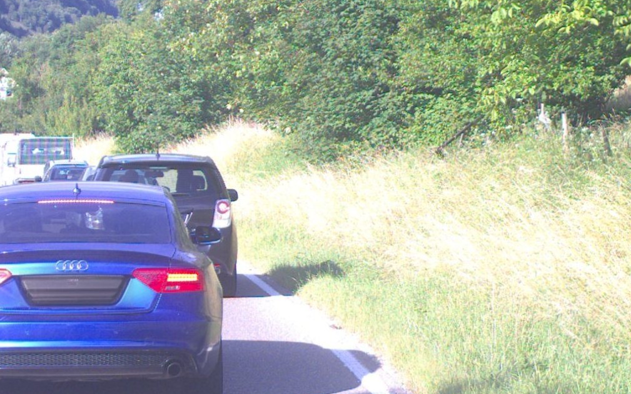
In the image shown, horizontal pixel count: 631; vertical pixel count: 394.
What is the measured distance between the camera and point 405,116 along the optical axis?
168ft

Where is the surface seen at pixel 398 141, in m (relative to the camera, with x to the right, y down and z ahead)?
(1.96, -1.31, 50.40)

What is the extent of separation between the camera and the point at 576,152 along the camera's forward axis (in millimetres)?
32644

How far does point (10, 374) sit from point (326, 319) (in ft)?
28.3

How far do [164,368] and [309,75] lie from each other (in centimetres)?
4212

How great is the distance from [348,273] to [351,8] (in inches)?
971

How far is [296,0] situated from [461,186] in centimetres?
2053

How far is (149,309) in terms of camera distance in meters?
12.4

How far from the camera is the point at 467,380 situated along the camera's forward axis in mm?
13901

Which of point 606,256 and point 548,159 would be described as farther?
point 548,159

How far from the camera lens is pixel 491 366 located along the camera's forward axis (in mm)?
14942

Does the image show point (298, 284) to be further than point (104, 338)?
Yes

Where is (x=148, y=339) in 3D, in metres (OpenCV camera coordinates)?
(-0.96, 0.81, 12.28)

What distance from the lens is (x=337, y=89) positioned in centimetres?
5374

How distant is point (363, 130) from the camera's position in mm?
53963

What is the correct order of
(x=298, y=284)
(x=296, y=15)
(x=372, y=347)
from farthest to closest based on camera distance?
(x=296, y=15) → (x=298, y=284) → (x=372, y=347)

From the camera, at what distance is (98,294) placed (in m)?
12.4

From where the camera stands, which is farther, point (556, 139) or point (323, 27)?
point (323, 27)

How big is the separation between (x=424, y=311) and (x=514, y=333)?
258 cm

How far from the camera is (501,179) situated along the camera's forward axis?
119 ft

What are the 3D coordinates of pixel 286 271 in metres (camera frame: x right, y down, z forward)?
(-0.39, 1.00, 29.13)

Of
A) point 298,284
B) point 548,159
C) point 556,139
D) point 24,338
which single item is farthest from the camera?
point 556,139

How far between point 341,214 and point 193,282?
80.2 feet
